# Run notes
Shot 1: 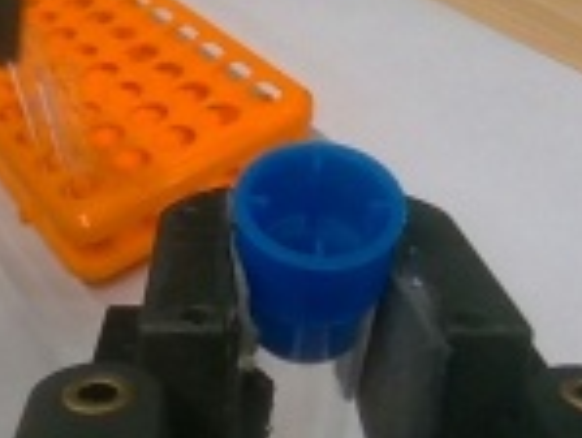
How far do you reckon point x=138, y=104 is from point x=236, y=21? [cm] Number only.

15

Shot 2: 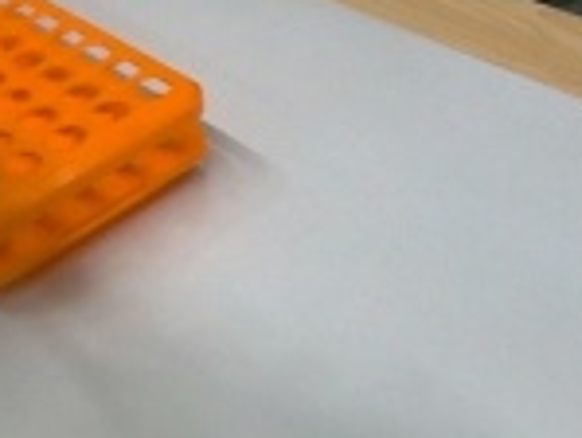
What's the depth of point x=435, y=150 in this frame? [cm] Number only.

39

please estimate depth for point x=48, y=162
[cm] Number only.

33

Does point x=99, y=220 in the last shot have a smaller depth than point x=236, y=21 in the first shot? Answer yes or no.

yes

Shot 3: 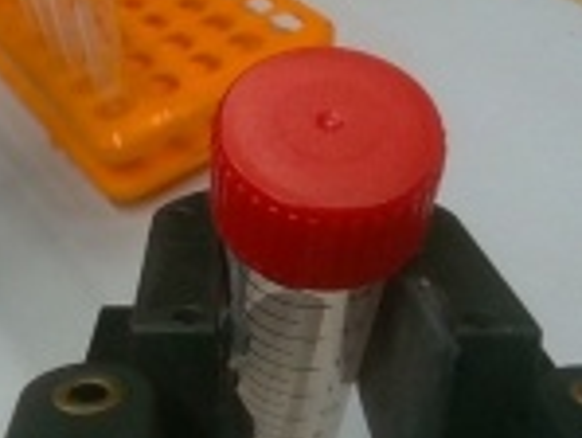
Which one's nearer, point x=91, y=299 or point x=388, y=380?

point x=388, y=380

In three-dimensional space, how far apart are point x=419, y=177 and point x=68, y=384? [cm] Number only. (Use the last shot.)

4

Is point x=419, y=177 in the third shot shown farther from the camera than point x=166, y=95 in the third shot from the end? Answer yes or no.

no

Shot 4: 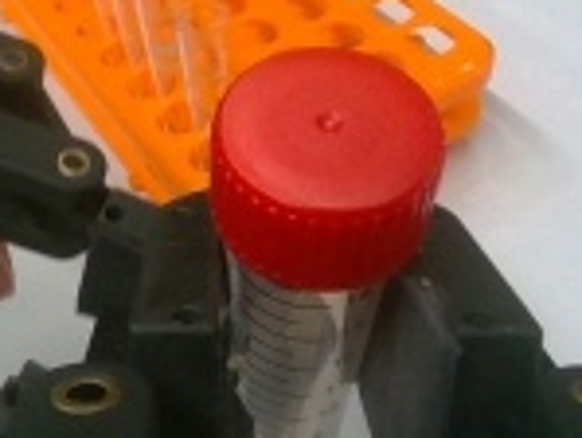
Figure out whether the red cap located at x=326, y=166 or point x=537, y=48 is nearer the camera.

red cap located at x=326, y=166

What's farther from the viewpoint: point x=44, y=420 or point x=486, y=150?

point x=486, y=150

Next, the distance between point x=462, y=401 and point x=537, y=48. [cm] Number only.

32

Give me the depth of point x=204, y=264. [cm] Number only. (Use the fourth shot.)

9

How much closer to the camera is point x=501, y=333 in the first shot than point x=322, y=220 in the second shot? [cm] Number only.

29

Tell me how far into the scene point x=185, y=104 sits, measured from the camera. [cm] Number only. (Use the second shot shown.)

35

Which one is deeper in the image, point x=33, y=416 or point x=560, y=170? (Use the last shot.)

point x=560, y=170

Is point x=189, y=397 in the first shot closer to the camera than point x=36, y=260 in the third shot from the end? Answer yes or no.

yes

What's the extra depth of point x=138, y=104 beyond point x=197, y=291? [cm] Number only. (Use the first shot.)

30

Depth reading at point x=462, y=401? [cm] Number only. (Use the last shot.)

8

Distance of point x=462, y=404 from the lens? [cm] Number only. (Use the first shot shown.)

7

